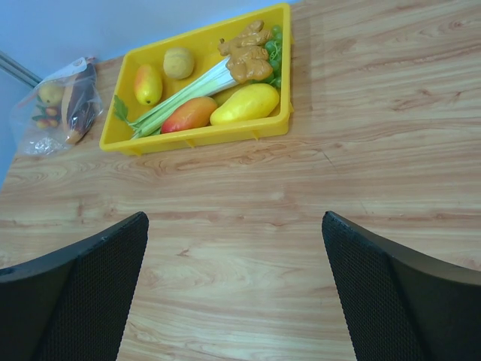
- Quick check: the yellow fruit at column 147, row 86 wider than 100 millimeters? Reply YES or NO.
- NO.
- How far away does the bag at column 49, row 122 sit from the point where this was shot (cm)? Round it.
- Maybe 73 centimeters.
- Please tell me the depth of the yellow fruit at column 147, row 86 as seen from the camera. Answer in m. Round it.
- I'd say 0.58 meters.
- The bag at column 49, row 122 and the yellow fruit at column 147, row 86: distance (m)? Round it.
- The distance is about 0.33 meters.
